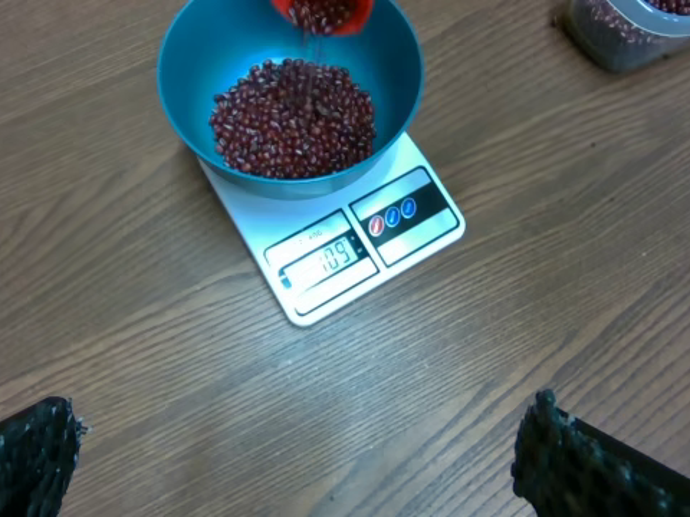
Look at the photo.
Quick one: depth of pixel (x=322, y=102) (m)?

It's 0.344 m away.

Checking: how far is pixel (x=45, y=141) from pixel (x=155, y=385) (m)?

Roughly 0.230 m.

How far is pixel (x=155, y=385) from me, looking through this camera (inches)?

The camera is 12.7 in from pixel (x=155, y=385).

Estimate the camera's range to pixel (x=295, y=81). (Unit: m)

Its depth is about 0.349 m.

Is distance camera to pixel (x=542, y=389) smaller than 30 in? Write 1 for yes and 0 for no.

1

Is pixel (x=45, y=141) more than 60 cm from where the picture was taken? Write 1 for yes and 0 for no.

0

